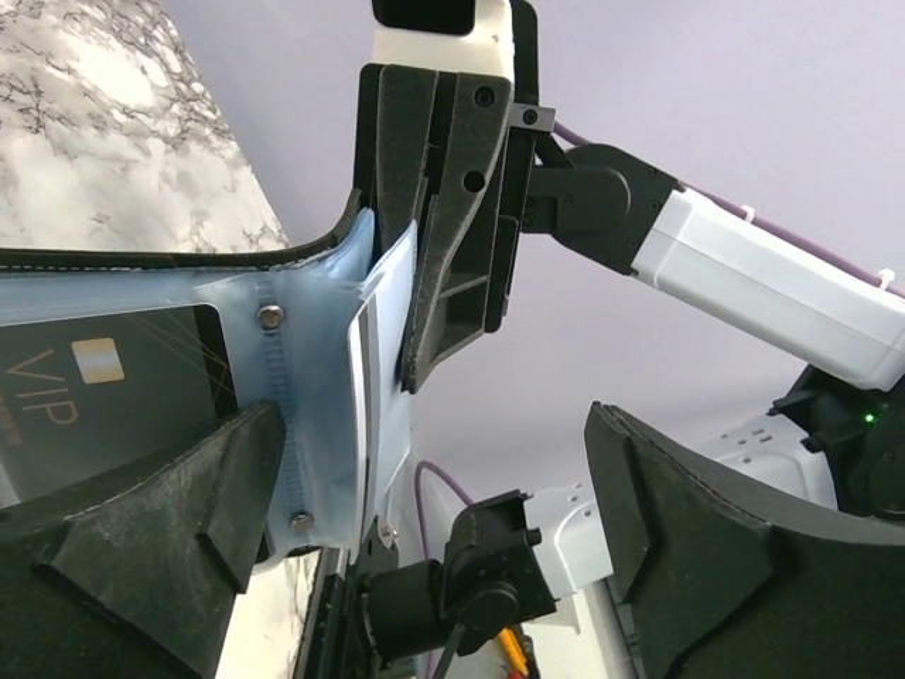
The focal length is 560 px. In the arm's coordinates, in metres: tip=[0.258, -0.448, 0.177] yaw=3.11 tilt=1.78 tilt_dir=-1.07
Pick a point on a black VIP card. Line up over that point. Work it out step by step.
Black VIP card: pixel (102, 392)
Spot straight below the gripper: (342, 451)
Gap right in the picture ≈ -0.042 m
Gap up in the picture ≈ -0.018 m (as if seen from straight overhead; perspective puts the point's pixel above the landing spot)
Picture right, in the arm's axes = (cos(yaw), sin(yaw)) = (cos(3.11), sin(3.11)) = (-1.000, 0.032)
Picture up, in the arm's axes = (-sin(yaw), cos(yaw)) = (-0.032, -1.000)
Move = gap right * picture right + gap up * picture up = -0.042 * (-1.000, 0.032) + (-0.018) * (-0.032, -1.000) = (0.043, 0.017) m
Target = tip + move = (0.258, -0.448) + (0.043, 0.017) = (0.301, -0.431) m
Distance to move = sqrt(0.043^2 + 0.017^2) = 0.046 m
Lined up before moving (within 0.02 m)? 0.046 >= 0.02, so no
